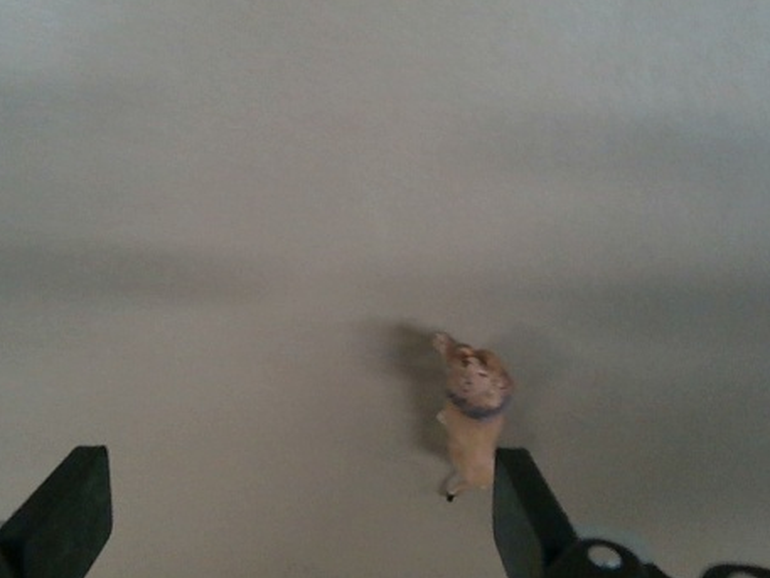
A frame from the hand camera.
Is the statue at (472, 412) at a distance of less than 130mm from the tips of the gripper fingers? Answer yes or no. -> no
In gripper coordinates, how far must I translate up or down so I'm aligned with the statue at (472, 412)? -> down by 36mm
